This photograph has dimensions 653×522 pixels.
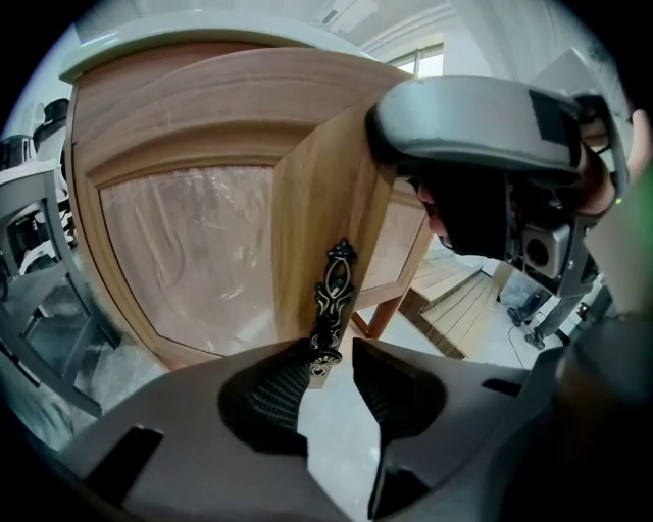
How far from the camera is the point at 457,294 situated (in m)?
1.007

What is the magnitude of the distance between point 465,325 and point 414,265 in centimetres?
80.0

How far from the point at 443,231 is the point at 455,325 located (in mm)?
977

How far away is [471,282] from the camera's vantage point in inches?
48.58

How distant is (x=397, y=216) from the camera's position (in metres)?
0.248

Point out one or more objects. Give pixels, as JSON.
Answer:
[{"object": "dark ornate handle", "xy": [332, 297]}]

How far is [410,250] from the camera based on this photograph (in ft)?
1.051

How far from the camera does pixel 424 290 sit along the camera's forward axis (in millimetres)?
804

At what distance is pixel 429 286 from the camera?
2.761 feet

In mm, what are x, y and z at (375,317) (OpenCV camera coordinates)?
(165, 185, 505)

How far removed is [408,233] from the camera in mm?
290

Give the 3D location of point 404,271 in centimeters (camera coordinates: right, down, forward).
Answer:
(18.6, 1.9, 35.3)

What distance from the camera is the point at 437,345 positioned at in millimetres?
665

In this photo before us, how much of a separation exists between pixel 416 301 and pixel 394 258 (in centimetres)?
63.9
